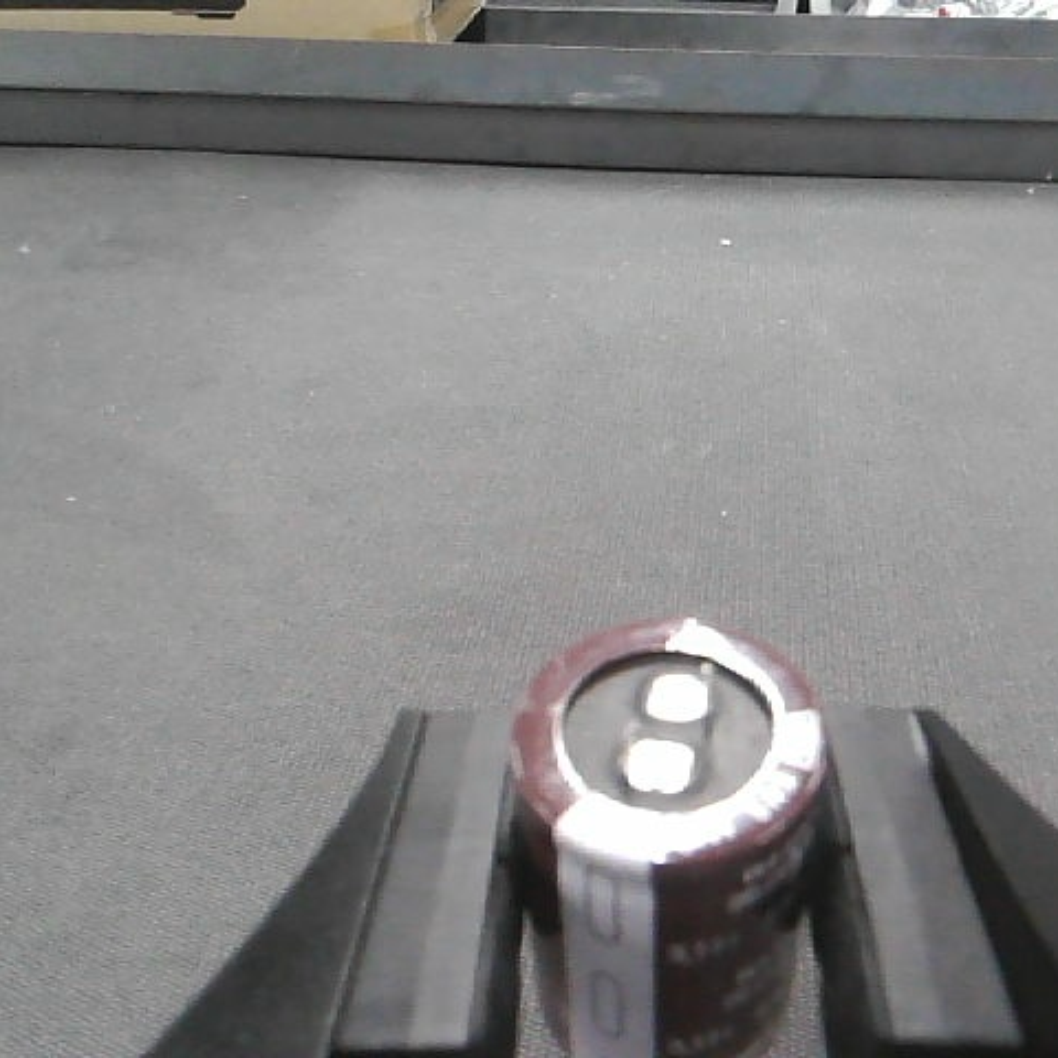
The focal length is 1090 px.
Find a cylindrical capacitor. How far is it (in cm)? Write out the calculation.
Location: (668, 739)
Opposite edges: (521, 838), (812, 838)
Size in the image = 812 − 521 = 291 px
True size ≈ 2.5 cm
Depth = focal length × true size ÷ size in the image = 1090 × 2.5 ÷ 291 = 9.4 cm
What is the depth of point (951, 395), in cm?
51.8
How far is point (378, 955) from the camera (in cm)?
7.9
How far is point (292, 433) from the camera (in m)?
0.483
